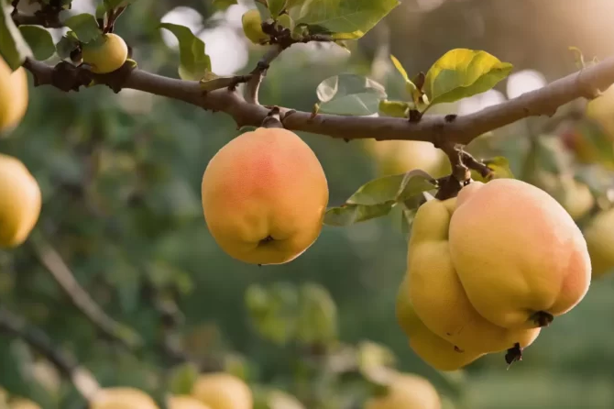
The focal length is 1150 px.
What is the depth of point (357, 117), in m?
0.639
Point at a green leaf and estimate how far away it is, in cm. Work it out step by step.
Location: (379, 197)
Edges: (323, 222), (430, 176)
Apparent size = sqrt((430 - 323)^2 + (222 - 176)^2) = 116 px
Physical size ≈ 6.5 cm
Depth = focal length * physical size / apparent size = 1150 * 6.5 / 116 = 64.4 cm
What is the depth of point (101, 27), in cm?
63.7
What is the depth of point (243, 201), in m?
0.607
